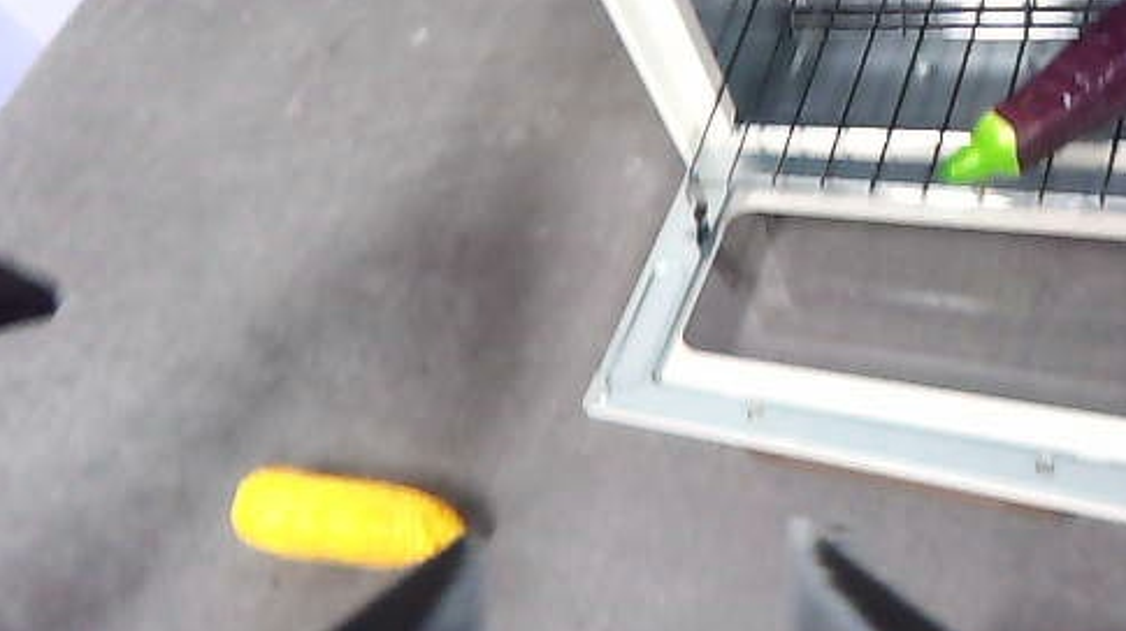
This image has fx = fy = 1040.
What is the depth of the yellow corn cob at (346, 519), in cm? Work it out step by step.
Actual span ≈ 4.2 cm
Opposite edges: (340, 562), (353, 478)
Apparent span = √((353 − 340)² + (562 − 478)²) = 85 px
Distance from the camera = focal length × actual span / apparent span = 1040 × 4.2 / 85 = 51.4 cm
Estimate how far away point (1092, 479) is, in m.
0.397
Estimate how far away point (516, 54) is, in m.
0.704
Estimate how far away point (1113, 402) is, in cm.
45.4
